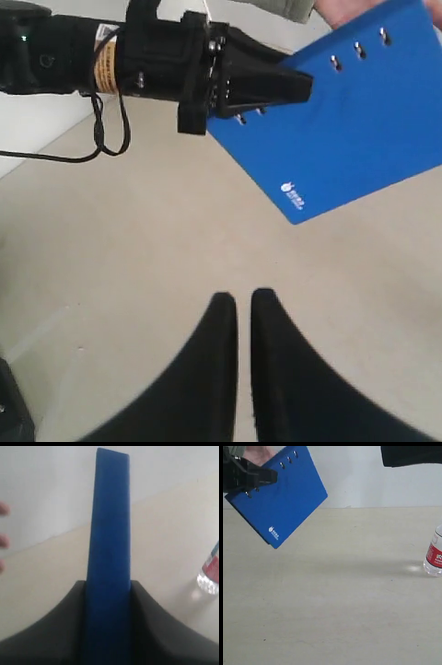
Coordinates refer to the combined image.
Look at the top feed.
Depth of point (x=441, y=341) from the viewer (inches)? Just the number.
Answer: 18.2
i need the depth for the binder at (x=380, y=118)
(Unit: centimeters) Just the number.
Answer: 33.7
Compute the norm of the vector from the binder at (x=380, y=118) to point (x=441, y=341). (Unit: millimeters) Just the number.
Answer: 258
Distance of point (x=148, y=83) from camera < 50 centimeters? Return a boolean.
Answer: true
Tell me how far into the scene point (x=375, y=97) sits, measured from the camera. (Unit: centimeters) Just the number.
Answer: 32.5
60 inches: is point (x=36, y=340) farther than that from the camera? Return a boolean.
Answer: false
